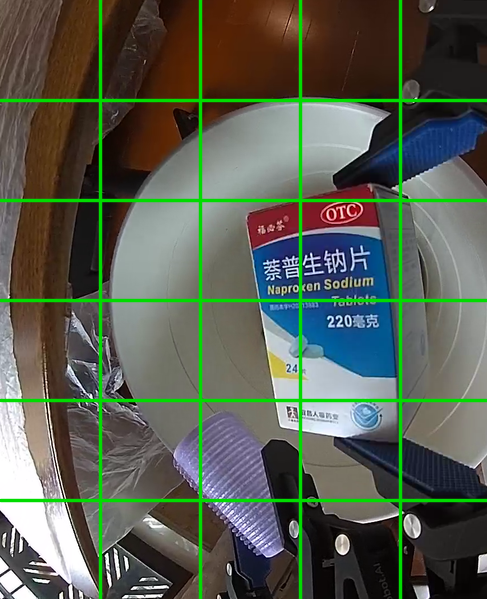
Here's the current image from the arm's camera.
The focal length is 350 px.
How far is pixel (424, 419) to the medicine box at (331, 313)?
19.2 centimeters

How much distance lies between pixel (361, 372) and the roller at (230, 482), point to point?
8.7 centimeters

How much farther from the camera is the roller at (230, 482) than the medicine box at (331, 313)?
4.3 centimeters

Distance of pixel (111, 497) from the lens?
40.5 centimeters

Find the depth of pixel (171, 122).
102.4 centimeters

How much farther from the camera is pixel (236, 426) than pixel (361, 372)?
6.5 centimeters

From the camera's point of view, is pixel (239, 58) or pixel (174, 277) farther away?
pixel (239, 58)

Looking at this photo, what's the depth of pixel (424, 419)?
23.2 centimeters

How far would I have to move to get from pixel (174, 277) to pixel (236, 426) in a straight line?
14.5 centimeters

